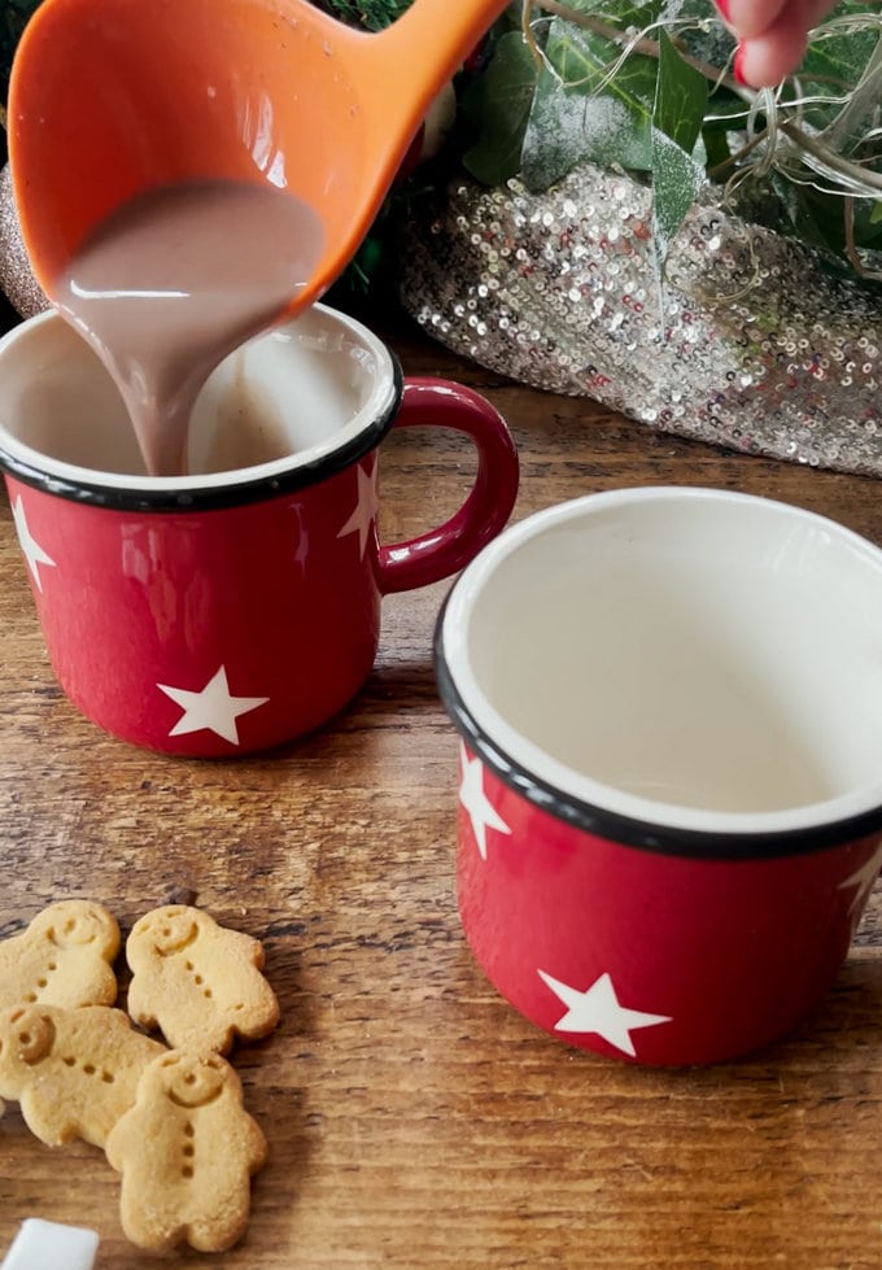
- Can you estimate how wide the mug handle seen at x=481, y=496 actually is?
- 35 mm
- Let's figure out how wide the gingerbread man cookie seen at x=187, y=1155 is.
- 30 mm
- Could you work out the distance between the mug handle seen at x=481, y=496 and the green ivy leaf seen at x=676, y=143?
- 111 mm
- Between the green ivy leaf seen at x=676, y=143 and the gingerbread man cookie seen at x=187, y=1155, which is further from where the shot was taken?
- the green ivy leaf
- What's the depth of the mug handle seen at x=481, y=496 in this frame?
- 457 mm
